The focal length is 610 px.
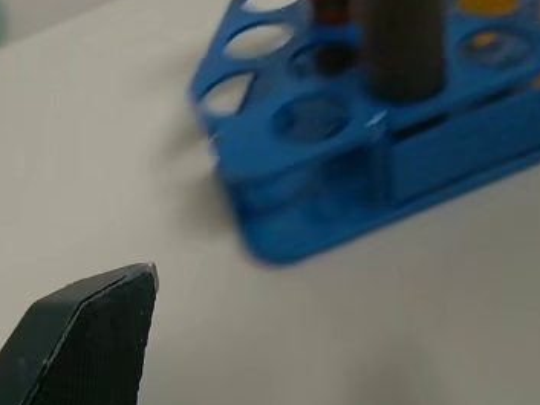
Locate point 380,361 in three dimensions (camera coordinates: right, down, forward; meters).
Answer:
(0.033, 0.048, 0.178)

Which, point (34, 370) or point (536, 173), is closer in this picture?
point (34, 370)

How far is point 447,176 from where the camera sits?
8.41 inches

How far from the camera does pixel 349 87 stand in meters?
0.206

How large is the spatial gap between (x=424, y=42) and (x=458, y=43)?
0.123 feet

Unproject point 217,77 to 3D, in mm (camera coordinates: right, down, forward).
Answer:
(-19, -47, 234)

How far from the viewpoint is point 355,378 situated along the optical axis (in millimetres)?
176

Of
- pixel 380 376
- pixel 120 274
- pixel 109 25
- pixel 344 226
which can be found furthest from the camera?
pixel 109 25

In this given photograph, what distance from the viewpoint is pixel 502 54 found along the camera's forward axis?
0.205 meters

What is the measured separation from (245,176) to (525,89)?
0.099 meters

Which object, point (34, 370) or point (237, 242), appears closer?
point (34, 370)

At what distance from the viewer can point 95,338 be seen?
3.04 inches

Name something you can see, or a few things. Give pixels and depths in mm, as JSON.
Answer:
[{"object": "rack", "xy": [322, 190], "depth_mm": 228}]

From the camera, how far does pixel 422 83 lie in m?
0.190

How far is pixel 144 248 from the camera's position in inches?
9.42

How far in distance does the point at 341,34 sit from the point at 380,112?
0.174 feet

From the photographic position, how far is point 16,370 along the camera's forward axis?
0.065m

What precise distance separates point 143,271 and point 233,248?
13.2 cm
